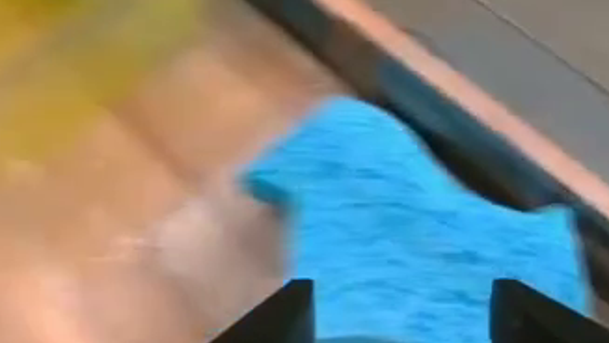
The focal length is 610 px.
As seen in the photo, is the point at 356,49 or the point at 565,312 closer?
the point at 565,312

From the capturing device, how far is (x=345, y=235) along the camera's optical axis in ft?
0.706

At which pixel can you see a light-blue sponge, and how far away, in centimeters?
[427, 263], 20.6 centimeters

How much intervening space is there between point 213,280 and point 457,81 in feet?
0.464

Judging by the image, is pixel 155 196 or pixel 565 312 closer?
pixel 565 312

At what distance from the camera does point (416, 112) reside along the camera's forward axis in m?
0.282

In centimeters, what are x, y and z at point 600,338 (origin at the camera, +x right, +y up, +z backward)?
(3.9, -2.2, -7.6)

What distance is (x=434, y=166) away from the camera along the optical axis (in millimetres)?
247

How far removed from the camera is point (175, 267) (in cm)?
27.1

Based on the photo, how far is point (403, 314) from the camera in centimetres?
19.2

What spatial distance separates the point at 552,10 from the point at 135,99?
4.073ft

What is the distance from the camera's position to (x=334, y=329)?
18.9cm

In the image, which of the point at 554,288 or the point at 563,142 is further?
the point at 563,142

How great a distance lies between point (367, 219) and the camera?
222 mm

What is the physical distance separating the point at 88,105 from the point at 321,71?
0.117 metres

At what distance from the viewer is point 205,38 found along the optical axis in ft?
1.071

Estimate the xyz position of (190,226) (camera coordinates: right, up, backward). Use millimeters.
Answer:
(-51, -25, -279)

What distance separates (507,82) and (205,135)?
14.6 centimetres
